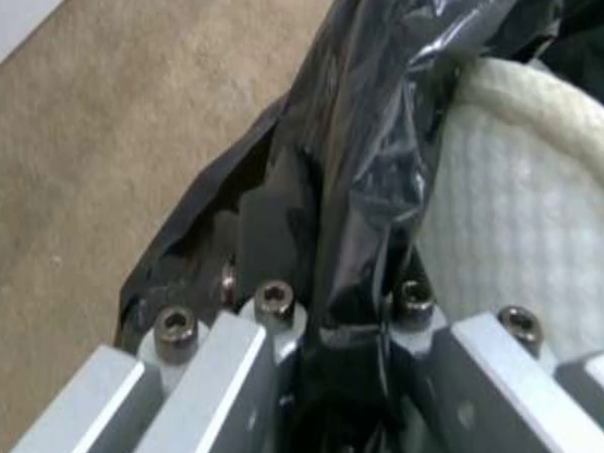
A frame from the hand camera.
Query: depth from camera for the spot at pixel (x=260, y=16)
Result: roughly 72.0 centimeters
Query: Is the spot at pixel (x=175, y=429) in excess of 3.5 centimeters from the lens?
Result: yes
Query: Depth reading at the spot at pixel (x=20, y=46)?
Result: roughly 53.6 centimeters
